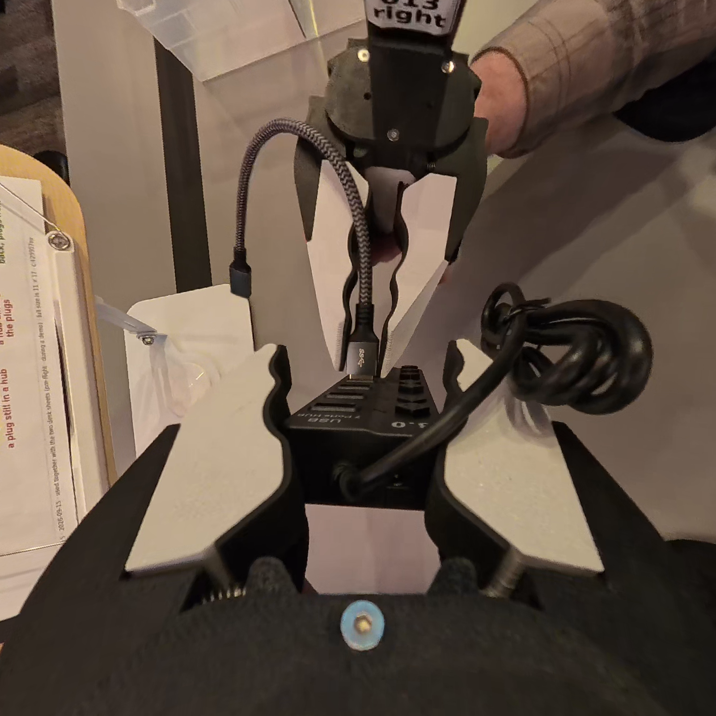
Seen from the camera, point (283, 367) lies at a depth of 0.120 m.
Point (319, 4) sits 0.374 m from the camera.
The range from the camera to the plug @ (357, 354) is 0.179 m.
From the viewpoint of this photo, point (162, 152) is 0.448 m away.
